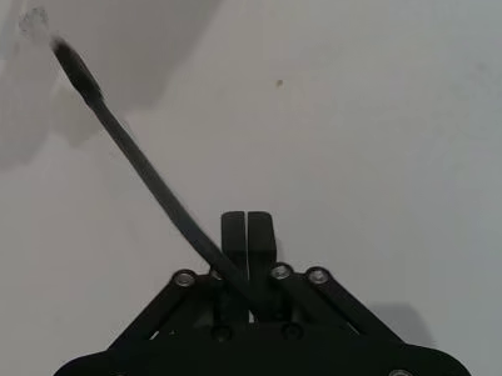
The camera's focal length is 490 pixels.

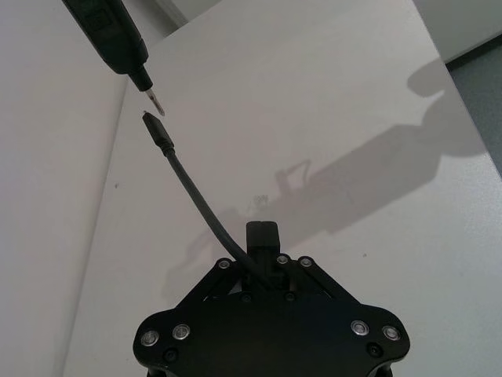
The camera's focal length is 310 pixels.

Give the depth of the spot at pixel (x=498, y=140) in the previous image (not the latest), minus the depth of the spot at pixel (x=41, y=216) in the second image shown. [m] -0.303 meters.
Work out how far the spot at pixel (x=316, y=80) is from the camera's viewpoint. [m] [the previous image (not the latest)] About 0.215 meters.
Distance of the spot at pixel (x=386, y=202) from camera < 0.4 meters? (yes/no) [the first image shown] Yes.
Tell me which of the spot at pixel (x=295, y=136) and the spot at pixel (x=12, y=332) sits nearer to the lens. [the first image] The spot at pixel (x=295, y=136).
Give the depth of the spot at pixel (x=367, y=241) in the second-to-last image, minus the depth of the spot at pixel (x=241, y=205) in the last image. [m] -0.169 meters.
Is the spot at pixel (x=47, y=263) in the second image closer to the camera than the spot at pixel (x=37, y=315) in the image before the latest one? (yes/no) No.
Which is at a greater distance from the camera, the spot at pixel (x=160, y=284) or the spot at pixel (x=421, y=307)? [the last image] The spot at pixel (x=160, y=284).
